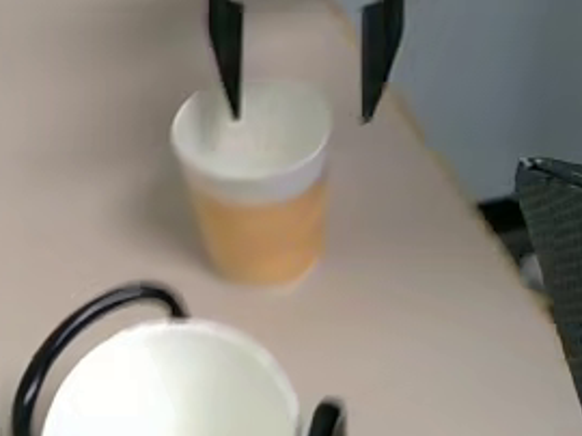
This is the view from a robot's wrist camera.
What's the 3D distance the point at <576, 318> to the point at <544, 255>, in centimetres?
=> 1.0 cm.
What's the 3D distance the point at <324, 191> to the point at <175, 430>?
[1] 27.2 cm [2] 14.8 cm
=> 2
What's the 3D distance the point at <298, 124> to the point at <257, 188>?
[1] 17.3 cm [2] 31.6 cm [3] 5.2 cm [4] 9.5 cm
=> 3
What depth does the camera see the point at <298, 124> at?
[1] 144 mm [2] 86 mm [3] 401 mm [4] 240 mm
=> 3
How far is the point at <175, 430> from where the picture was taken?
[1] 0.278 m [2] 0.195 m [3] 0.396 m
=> 1
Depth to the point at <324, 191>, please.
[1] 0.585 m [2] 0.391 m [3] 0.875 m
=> 2
